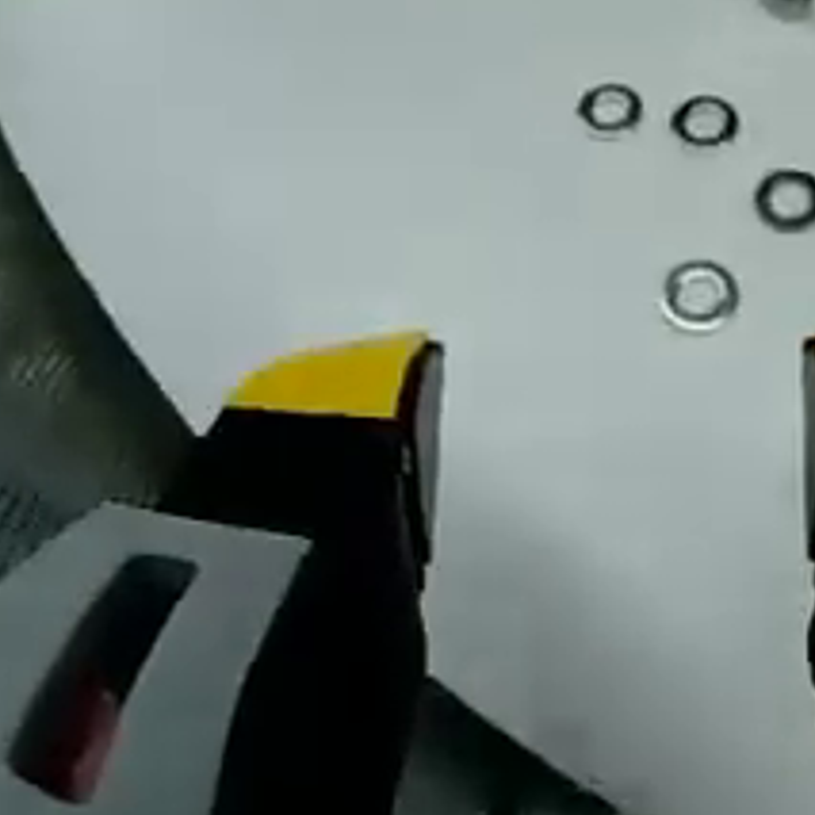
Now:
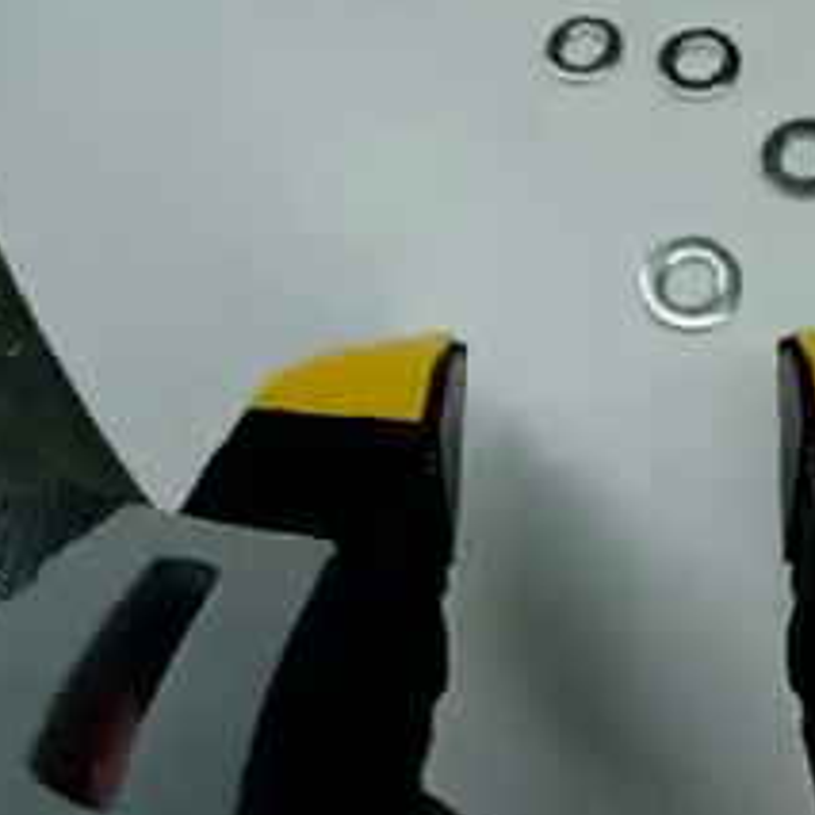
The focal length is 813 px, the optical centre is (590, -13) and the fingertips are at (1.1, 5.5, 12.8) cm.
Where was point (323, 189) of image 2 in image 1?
[376, 226]
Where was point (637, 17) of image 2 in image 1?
[653, 85]
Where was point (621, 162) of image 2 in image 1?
[638, 204]
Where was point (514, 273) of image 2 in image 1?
[542, 297]
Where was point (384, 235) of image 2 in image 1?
[432, 264]
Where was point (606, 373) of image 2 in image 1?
[622, 374]
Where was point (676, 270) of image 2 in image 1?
[686, 287]
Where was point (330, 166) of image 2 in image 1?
[383, 207]
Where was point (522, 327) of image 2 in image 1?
[542, 339]
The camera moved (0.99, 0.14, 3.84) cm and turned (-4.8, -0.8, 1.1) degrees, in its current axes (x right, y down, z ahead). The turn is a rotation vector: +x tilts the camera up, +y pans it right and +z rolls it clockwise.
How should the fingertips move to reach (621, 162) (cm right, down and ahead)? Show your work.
Same point in image 1: (638, 204)
Lens distortion: small
With the camera's turn undone = (638, 204) rotated by (4.8, 0.8, -1.1) degrees = (652, 132)
Parallax in x = 652 − 621 = 31 px
Pixels from centre = 652 − 590 = 62 px
Depth = (focal length × move right − pixels from centre × move ahead) ÷ parallax = (813 × 0.99 − 62 × 3.84) ÷ 31 = (804.87 − 238.08) ÷ 31 = 566.79 ÷ 31 = 18.3 cm
Right of the camera = (x − centre x) × depth ÷ focal length = (621 − 590) × 18.3 ÷ 813 = 0.7 cm
Down from the camera = (y − centre y) × depth ÷ focal length = (162 − (-13)) × 18.3 ÷ 813 = 3.9 cm
Offset = (right, down, depth) − fingertips = (0.7, 3.9, 18.3) − (1.1, 5.5, 12.8) = (-0.4, -1.6, 5.5) cm
Is that point where the fingertips would close? no
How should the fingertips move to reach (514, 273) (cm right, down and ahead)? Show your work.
Same point in image 1: (542, 297)
Lens distortion: noticeable, but triangulation still works here
With the camera's turn undone = (542, 297) rotated by (4.8, 0.8, -1.1) degrees = (560, 222)
Parallax in y = 222 − 273 = -51 px
Pixels from centre = 222 − (-13) = 235 px
Depth = (focal length × move down − pixels from centre × move ahead) ÷ parallax = (813 × 0.14 − 235 × 3.84) ÷ (-51) = (113.82 − 902.4) ÷ (-51) = -788.58 ÷ (-51) = 15.5 cm
Right of the camera ≈ -1.5 cm
Down from the camera ≈ 5.7 cm
Offset = (right, down, depth) − fingertips = (-1.5, 5.7, 15.5) − (1.1, 5.5, 12.8) = (-2.6, 0.2, 2.7) cm
Is that point where the fingertips would close? no
